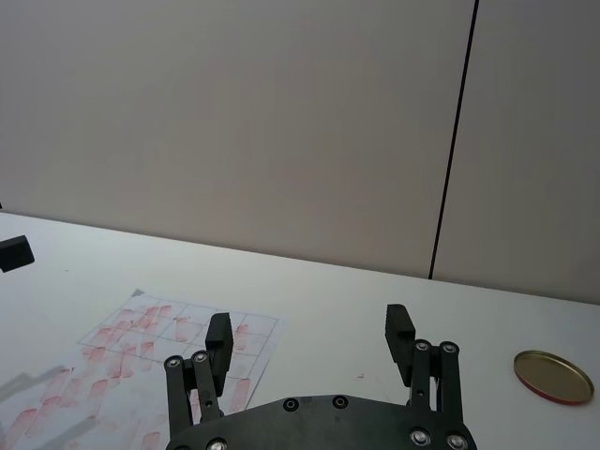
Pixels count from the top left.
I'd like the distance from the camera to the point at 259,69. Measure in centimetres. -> 49.0 centimetres
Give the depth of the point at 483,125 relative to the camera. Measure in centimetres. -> 44.4 centimetres
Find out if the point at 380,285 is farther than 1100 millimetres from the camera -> nope
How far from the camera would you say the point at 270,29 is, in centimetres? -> 46.7 centimetres
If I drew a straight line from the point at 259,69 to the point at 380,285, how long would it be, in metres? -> 0.336 metres
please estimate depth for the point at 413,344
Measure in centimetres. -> 14.5 centimetres
